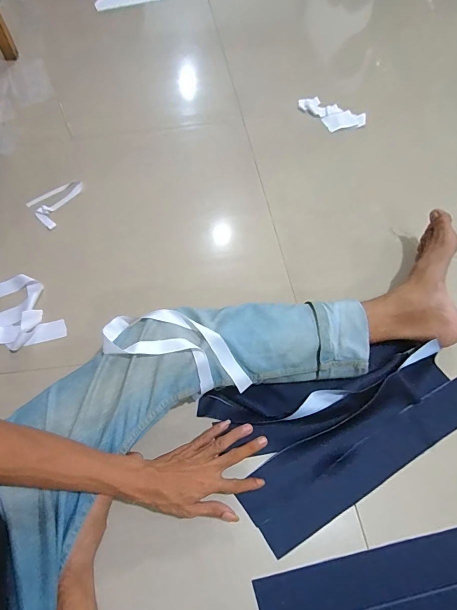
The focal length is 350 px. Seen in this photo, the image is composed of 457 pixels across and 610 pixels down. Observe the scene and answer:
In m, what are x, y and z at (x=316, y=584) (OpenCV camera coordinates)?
(0.110, 0.359, 0.437)

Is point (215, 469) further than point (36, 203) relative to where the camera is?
No

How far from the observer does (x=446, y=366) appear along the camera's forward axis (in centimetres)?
62.3

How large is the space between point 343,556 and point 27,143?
3.457 feet

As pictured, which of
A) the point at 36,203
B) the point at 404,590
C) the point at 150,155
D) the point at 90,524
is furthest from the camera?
the point at 150,155

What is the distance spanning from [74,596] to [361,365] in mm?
498

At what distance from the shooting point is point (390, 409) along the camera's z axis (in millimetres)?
564

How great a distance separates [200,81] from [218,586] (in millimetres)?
1803

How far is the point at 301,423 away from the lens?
0.531 m

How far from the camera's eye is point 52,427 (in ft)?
1.320

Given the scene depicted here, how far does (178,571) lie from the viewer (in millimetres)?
429

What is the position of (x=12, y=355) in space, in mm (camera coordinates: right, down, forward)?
(-382, 91, 564)

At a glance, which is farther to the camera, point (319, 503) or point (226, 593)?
point (319, 503)

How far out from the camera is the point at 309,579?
1.439ft

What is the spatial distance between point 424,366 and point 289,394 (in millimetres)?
225

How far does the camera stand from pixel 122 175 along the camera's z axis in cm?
80.7

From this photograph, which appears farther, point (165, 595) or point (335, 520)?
point (335, 520)

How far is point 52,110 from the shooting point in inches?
34.82

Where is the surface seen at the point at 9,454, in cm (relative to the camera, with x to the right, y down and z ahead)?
(-23.3, 16.0, 32.9)

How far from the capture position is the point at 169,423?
522 millimetres

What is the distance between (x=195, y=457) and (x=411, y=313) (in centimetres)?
40.8

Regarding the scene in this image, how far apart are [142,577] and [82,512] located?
12.4 cm

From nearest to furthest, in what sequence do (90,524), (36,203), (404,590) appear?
(90,524), (404,590), (36,203)
